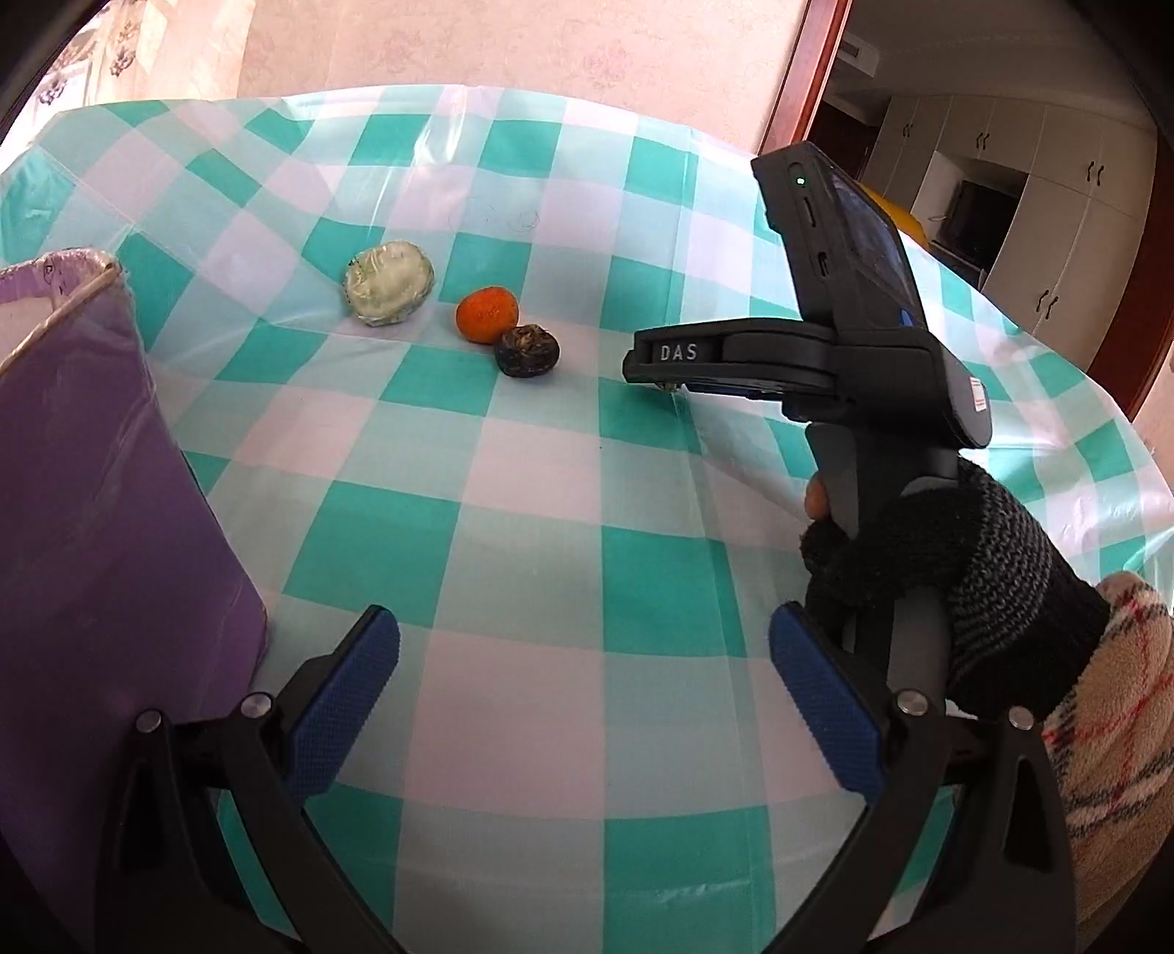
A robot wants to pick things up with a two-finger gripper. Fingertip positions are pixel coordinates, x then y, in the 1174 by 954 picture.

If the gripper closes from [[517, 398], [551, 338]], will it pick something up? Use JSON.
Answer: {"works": true}

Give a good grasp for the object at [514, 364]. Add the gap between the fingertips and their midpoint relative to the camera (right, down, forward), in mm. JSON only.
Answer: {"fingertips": [[472, 363], [575, 363]], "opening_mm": 61, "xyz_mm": [-34, -68, 249]}

